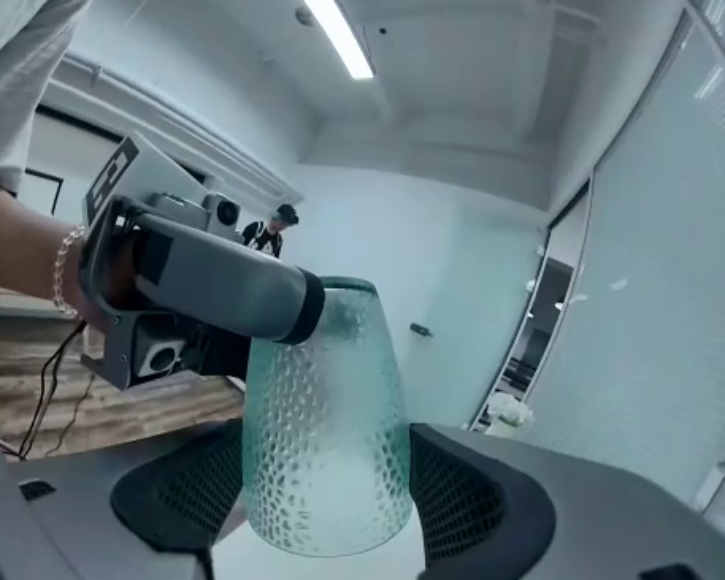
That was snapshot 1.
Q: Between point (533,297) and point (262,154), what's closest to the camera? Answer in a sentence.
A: Point (533,297) is closer.
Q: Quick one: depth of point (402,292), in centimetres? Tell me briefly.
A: Estimated at 241 centimetres.
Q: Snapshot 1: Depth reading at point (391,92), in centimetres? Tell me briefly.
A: Roughly 238 centimetres from the viewpoint.
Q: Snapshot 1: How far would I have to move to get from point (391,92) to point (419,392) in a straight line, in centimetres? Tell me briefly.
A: Straight line: 325 centimetres.
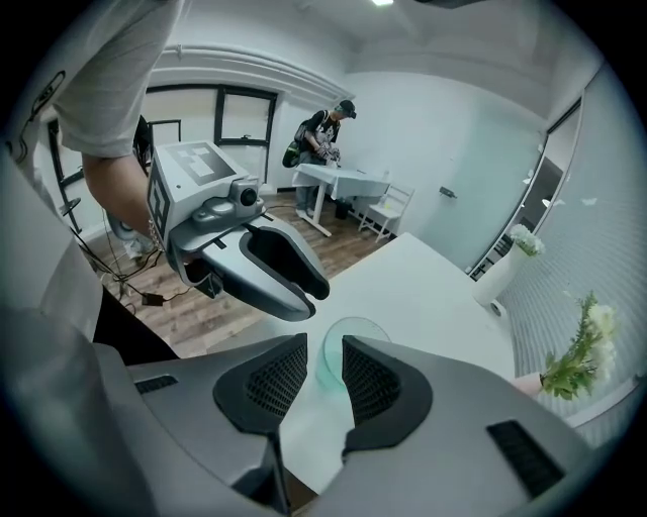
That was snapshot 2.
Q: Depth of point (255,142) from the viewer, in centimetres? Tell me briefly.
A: Maybe 210 centimetres.
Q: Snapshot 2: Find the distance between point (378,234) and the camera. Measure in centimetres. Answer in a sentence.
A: That's 234 centimetres.
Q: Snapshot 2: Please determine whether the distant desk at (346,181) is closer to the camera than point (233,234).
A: No.
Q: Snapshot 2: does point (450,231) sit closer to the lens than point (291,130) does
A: Yes.
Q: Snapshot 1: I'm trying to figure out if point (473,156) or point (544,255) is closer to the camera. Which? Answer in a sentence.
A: It looks like point (544,255) is nearer.
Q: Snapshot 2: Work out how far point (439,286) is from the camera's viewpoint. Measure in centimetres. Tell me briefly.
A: Close to 41 centimetres.
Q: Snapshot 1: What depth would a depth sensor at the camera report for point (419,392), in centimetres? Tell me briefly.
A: About 221 centimetres.
